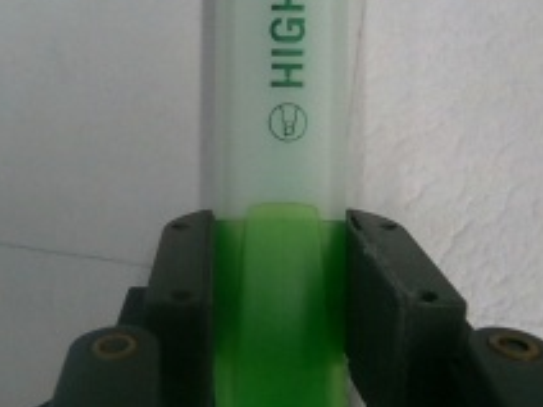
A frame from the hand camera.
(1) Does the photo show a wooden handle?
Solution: nope
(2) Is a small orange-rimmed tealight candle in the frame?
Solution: nope
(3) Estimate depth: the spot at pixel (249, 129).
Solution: around 8.8 cm
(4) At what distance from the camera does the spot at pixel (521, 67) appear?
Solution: around 12.0 cm
